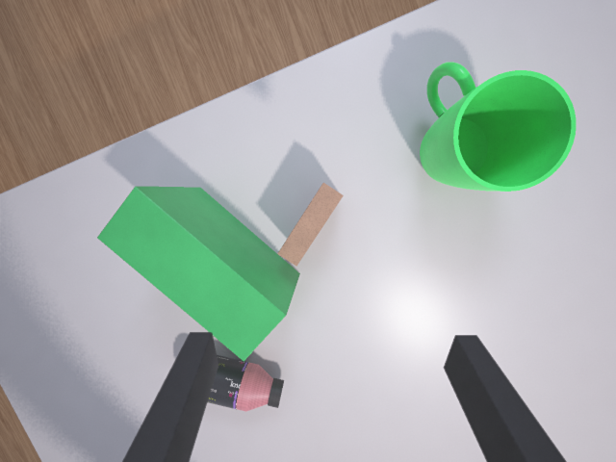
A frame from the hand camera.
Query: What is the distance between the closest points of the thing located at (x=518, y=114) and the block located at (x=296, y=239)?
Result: 8.9 cm
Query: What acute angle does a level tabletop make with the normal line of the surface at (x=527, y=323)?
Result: 90 deg
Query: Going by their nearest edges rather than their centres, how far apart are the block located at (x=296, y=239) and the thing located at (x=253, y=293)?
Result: 2.1 cm
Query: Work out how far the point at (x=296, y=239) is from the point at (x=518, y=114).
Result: 22.6 cm
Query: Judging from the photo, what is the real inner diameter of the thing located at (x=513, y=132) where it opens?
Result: 8.0 cm
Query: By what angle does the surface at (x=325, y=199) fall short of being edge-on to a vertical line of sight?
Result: 90 deg
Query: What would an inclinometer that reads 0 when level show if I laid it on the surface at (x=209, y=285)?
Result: 0 deg
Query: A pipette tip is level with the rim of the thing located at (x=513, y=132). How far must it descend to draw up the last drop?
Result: 10.1 cm
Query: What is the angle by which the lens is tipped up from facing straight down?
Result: 9 deg
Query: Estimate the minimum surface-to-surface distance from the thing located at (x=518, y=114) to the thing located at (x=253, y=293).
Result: 17.9 cm
